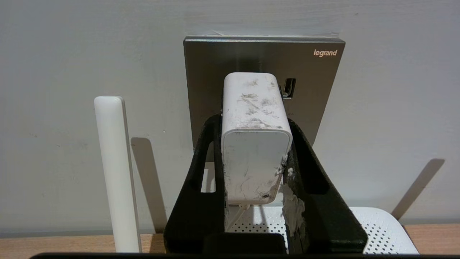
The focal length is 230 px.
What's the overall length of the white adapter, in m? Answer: 0.069
